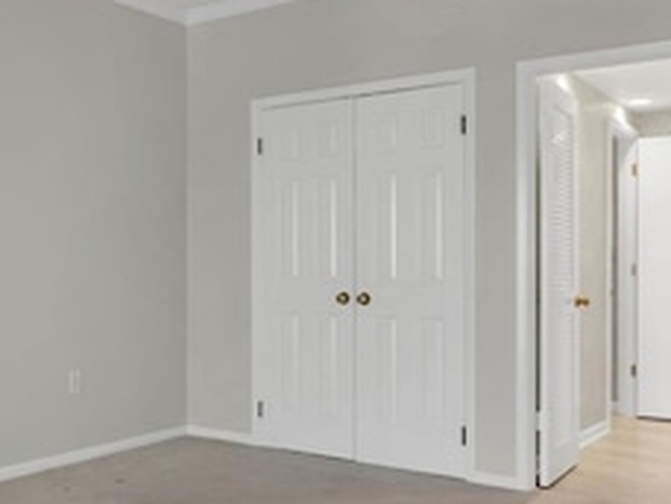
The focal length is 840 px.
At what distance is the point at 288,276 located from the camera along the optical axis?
5.20m

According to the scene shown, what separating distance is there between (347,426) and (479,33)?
2.26 m

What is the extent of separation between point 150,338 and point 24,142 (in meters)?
1.55

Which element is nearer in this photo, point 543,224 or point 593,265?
point 543,224

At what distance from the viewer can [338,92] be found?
501 centimetres

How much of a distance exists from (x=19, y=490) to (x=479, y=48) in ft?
10.7

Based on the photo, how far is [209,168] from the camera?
548 centimetres

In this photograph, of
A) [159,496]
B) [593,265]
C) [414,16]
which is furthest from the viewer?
[593,265]

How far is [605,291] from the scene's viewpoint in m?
6.29

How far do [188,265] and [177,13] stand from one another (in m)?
1.66

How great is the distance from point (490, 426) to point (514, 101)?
166 centimetres

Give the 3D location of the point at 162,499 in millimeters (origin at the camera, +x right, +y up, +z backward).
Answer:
(-847, -1202, -3970)

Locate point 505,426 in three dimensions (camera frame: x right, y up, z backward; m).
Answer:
(0.80, -0.89, -4.57)

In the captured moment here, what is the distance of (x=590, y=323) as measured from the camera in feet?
19.0

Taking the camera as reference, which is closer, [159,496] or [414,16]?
[159,496]

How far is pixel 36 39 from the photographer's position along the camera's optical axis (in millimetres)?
4397

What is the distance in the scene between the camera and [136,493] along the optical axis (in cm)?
403

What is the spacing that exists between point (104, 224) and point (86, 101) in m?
0.73

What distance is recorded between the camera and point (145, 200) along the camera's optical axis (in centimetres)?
519

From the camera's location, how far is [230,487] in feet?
14.0

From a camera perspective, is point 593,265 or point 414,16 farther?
point 593,265

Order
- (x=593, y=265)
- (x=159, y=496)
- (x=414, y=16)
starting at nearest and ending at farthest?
(x=159, y=496) → (x=414, y=16) → (x=593, y=265)

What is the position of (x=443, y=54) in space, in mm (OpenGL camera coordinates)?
(519, 1046, -4738)
